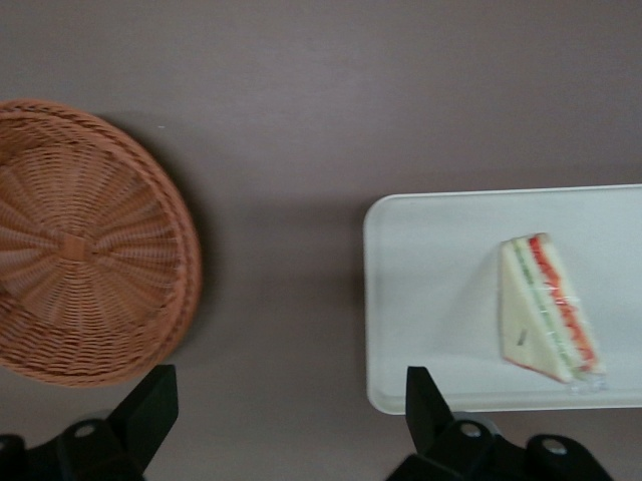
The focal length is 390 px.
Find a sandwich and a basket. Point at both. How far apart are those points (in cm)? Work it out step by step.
Sandwich: pixel (551, 323), depth ~ 36.2 cm
Basket: pixel (81, 242), depth ~ 41.6 cm
Difference in the image plane ~ 48.0 cm
Depth difference = 41.6 - 36.2 = 5.4 cm
Straight-line distance = sqrt(difference in the image plane**2 + depth difference**2) = sqrt(48.0**2 + 5.4**2) = 48.3 cm
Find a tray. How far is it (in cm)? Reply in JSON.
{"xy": [421, 302], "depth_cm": 43.7}
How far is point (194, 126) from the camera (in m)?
0.40
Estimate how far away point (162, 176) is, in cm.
34.9
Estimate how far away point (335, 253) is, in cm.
42.6
